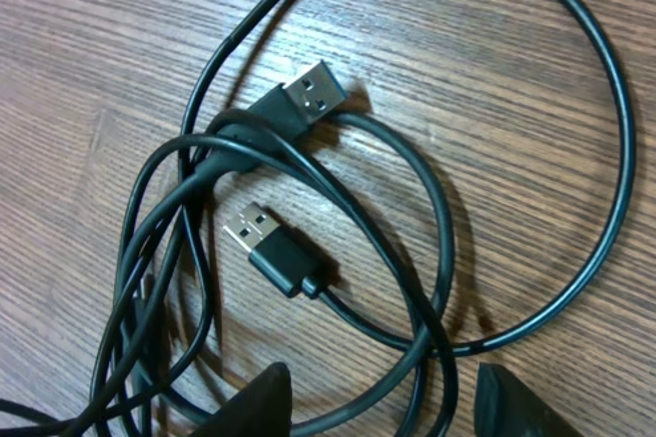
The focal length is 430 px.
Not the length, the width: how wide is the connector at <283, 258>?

1.4 centimeters

